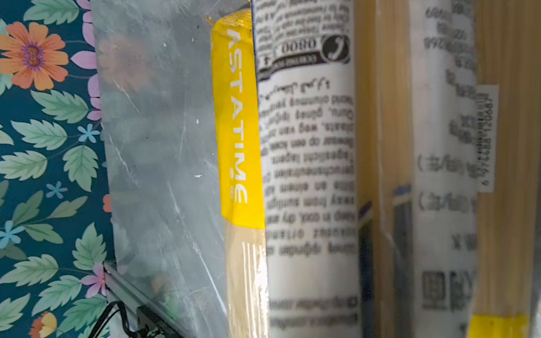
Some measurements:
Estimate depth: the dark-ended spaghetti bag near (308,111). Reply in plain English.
Somewhere near 73 mm.
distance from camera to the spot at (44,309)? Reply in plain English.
About 724 mm.
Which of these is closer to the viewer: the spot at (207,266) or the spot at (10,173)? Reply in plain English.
The spot at (207,266) sits closer.
